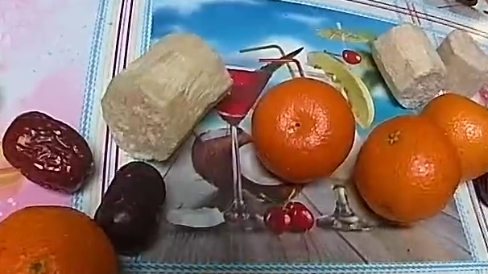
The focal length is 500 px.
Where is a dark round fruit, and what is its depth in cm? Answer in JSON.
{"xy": [39, 143], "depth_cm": 13.8}
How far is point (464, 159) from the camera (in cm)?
17.1
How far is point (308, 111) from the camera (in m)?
0.154
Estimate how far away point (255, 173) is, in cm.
17.1
